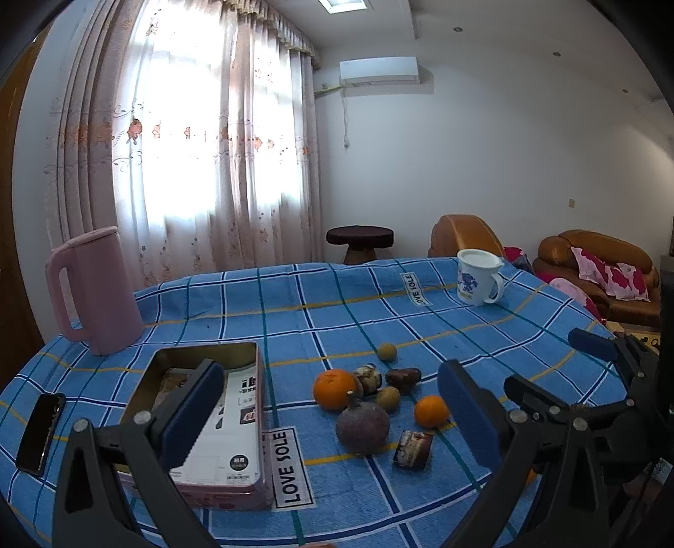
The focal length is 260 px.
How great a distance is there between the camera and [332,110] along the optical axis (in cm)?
225.2

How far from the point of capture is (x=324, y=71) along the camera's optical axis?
2078 mm

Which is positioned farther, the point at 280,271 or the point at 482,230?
the point at 482,230

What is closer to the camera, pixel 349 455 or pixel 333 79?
pixel 349 455

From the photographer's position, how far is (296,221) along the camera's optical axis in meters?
2.215

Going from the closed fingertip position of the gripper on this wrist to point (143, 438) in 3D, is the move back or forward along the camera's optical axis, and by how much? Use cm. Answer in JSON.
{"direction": "back", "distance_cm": 7.9}

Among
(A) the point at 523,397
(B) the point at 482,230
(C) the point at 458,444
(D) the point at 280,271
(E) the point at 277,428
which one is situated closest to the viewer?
(A) the point at 523,397

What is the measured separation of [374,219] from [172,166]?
200.5cm

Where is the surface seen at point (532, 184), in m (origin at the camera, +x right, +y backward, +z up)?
(2.080, -1.864, 1.059)

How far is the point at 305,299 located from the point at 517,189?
8.653 feet

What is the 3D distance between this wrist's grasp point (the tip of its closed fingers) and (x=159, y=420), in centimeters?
8.8

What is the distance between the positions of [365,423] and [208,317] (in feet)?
1.207

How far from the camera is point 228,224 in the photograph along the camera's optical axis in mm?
1386

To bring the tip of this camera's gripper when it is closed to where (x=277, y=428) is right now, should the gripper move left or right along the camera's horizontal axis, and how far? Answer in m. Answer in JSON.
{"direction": "left", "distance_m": 0.053}

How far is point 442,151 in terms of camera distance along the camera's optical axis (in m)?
2.084

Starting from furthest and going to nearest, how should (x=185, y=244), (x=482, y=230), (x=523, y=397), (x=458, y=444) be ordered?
(x=482, y=230) > (x=185, y=244) > (x=458, y=444) > (x=523, y=397)

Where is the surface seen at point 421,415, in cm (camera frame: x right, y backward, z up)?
(9.1, -22.2, -12.6)

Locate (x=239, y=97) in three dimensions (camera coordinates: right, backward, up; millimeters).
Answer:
(-576, -1240, 1223)

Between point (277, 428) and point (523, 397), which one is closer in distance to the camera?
point (523, 397)

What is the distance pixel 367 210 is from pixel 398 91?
134.9 centimetres

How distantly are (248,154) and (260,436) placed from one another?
168.3 centimetres

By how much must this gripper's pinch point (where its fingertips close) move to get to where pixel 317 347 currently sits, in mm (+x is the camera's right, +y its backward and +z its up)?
(-17, -240, -53)

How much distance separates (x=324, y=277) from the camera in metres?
0.519

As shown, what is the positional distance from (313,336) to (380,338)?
0.344 ft

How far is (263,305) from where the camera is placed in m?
0.484

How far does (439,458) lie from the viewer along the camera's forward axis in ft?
0.613

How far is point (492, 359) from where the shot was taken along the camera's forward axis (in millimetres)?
305
